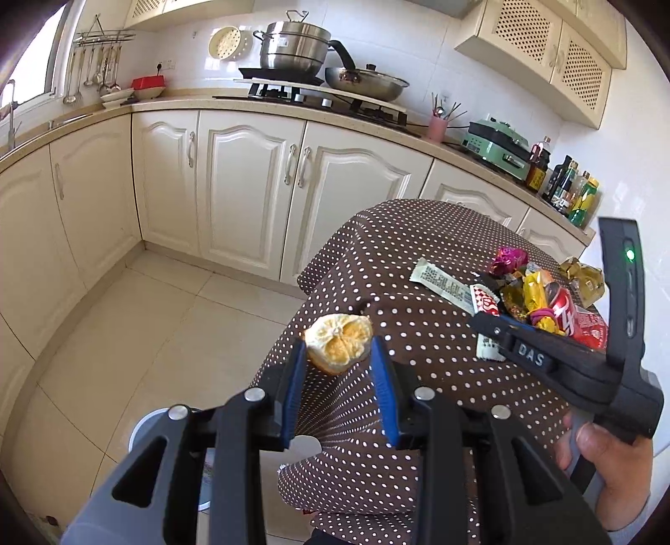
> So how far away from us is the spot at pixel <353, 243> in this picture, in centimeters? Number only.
28.8
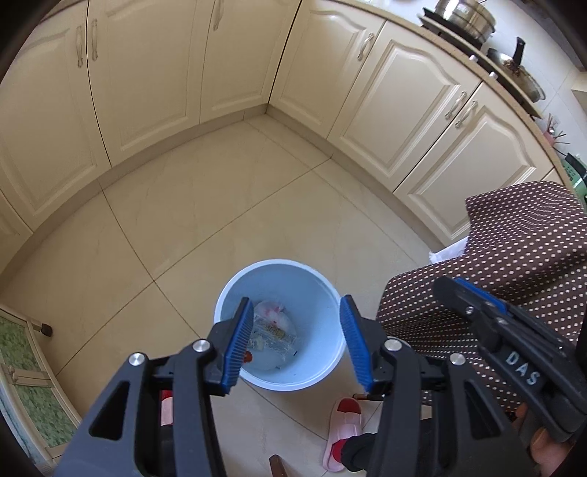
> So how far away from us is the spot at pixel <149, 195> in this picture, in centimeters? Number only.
69.7
